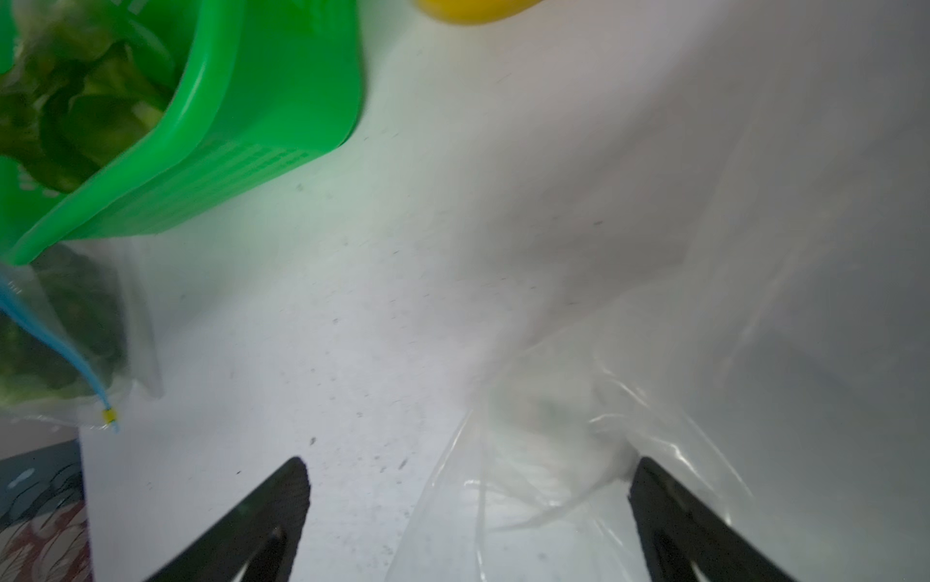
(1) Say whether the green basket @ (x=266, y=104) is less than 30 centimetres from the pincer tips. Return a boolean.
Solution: true
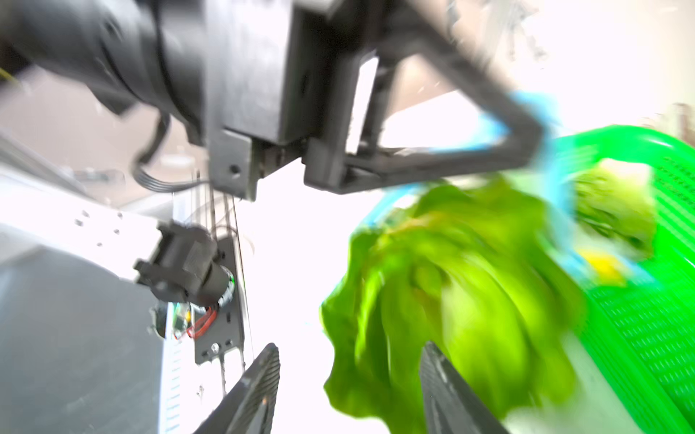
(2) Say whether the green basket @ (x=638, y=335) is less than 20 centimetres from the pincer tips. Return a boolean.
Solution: false
